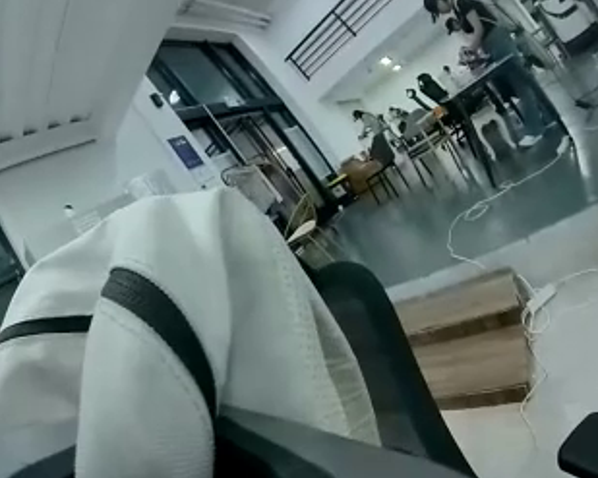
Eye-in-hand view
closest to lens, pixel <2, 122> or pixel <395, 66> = pixel <2, 122>
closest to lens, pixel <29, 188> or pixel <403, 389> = pixel <403, 389>
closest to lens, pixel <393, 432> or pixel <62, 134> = pixel <393, 432>
